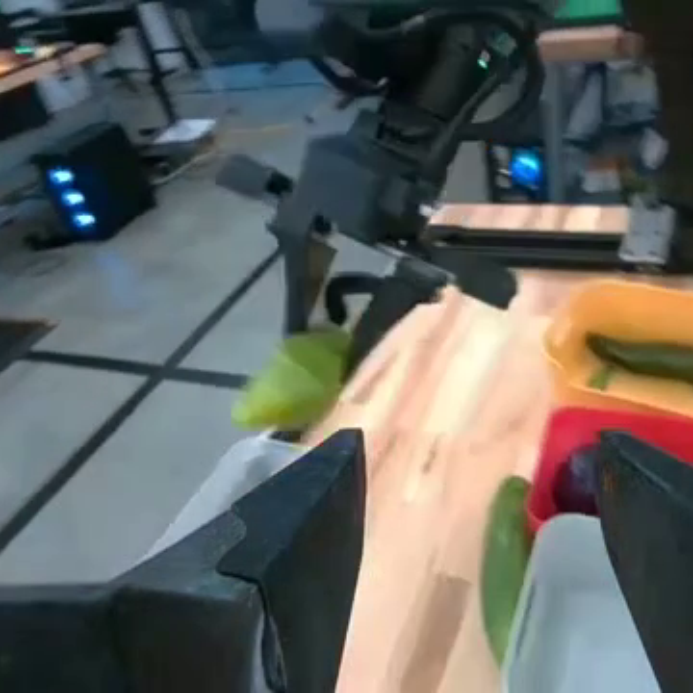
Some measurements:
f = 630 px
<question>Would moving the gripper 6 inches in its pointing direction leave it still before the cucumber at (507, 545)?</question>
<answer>yes</answer>
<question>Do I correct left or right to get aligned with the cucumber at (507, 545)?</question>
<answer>right</answer>
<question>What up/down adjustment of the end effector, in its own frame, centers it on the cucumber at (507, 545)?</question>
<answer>down 9.3 inches</answer>
